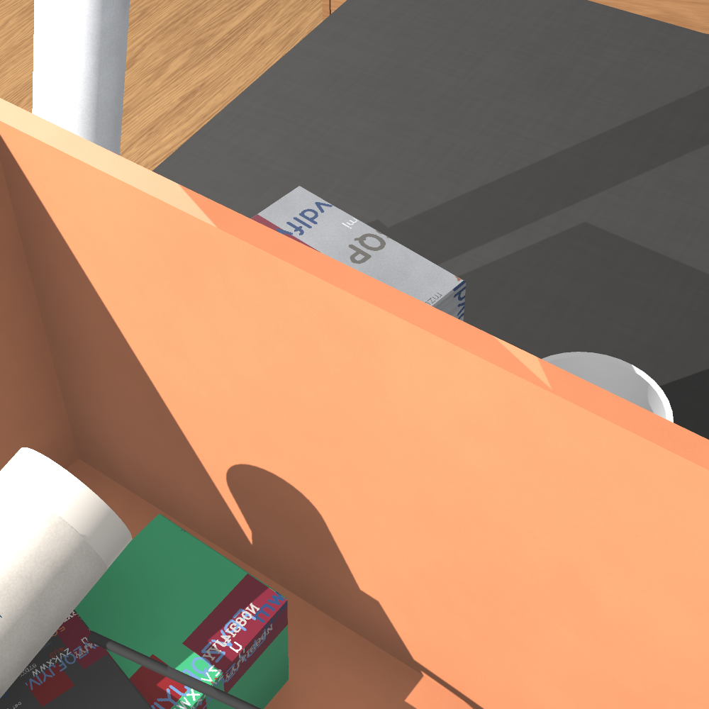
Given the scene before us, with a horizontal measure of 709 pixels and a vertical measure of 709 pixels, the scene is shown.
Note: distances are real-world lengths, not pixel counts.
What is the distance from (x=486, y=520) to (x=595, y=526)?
0.166 feet

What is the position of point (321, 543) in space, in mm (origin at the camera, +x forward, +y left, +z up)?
(563, 14, -83)

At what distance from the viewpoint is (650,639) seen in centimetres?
45.5

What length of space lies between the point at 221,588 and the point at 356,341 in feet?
0.458

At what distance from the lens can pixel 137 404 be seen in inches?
23.28

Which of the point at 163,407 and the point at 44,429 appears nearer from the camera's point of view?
the point at 163,407

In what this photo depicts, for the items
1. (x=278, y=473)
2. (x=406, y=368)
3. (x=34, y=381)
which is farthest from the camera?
(x=34, y=381)

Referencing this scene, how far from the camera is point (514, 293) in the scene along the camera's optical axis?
75.9 centimetres

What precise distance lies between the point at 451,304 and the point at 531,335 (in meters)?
0.206

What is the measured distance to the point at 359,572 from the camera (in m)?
0.558

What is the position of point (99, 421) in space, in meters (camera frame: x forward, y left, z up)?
(0.628, 0.125, -0.033)

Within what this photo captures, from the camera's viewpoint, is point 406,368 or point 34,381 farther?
point 34,381

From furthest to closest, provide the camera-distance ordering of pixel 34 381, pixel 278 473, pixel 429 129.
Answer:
pixel 429 129, pixel 34 381, pixel 278 473

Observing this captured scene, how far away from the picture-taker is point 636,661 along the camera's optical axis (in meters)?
0.469

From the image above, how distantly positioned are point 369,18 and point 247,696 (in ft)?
1.935

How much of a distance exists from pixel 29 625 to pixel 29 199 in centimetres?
18.0

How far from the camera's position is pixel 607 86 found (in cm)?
90.7

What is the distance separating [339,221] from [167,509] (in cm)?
17.9

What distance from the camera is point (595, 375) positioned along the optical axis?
57.9 centimetres

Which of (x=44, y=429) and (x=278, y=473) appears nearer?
(x=278, y=473)

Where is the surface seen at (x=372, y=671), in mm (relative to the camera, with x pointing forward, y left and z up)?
(582, -8, -144)

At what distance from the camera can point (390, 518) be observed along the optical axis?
20.27 inches

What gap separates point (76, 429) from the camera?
2.135ft
